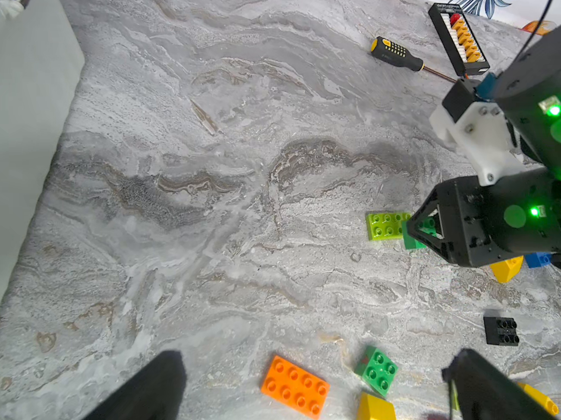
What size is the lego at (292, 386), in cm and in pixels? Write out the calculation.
Real span ~ 6.3 cm
Edges: (267, 373), (324, 402)
Apparent span = sqrt((324 - 267)**2 + (402 - 373)**2) = 64 px
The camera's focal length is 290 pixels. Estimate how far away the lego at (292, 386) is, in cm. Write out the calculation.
Depth = focal length * real span / apparent span = 290 * 6.3 / 64 = 28.5 cm
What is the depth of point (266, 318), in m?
0.30
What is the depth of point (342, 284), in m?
0.34
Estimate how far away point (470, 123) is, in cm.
24.1
